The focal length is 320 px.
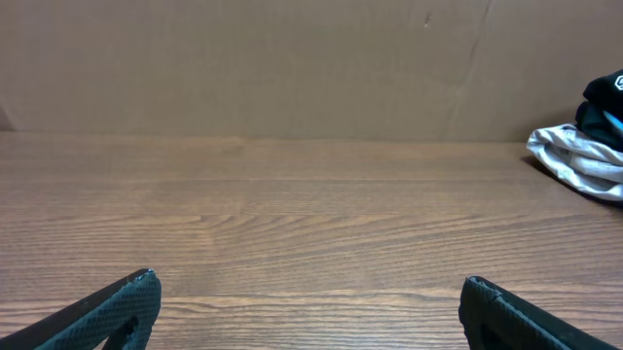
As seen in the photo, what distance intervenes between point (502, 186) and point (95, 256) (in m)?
0.57

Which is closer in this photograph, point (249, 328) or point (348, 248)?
point (249, 328)

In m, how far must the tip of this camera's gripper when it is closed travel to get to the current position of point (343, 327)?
0.21

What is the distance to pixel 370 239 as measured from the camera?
1.233 feet

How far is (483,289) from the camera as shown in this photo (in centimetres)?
8.4

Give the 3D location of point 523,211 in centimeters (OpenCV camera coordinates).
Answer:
(30.0, 5.1, 44.7)

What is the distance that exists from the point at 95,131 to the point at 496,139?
0.80m

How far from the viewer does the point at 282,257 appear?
1.119 feet

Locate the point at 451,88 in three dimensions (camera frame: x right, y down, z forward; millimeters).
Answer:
(262, -164, 596)

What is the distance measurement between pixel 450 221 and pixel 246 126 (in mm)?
389

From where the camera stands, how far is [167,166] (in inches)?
19.38

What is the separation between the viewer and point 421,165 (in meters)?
0.55

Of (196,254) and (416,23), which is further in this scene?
(416,23)

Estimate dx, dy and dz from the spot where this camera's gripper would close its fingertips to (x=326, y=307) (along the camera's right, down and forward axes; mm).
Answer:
(14, 88, 194)

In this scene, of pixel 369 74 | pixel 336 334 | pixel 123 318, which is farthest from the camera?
pixel 369 74

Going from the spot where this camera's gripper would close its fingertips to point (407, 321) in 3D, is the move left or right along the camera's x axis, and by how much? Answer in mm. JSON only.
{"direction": "right", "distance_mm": 86}

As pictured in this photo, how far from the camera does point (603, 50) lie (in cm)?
58.5

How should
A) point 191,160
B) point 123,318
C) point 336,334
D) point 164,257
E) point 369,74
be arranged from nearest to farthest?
point 123,318 < point 336,334 < point 164,257 < point 191,160 < point 369,74

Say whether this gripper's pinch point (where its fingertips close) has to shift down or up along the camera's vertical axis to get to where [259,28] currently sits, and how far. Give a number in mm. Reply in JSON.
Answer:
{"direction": "up", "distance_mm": 270}

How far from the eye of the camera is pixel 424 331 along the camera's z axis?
0.28m

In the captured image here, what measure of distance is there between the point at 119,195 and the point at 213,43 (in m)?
0.28

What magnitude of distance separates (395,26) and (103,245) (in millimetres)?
521

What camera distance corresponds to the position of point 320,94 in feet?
1.90

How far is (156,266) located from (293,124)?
0.37 meters

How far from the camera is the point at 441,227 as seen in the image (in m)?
0.40

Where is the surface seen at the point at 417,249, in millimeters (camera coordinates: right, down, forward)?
(121, 85, 366)
